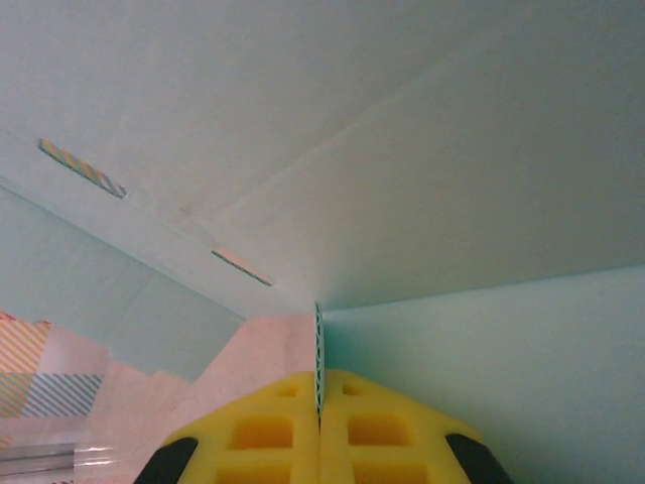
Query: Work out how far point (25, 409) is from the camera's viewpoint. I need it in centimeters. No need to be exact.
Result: 56 cm
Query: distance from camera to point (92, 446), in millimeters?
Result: 523 mm
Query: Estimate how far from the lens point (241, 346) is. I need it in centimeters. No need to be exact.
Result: 27 cm
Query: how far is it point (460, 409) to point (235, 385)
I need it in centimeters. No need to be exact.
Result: 22 cm
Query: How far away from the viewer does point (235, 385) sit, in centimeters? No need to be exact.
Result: 27 cm
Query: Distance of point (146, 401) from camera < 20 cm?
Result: nope
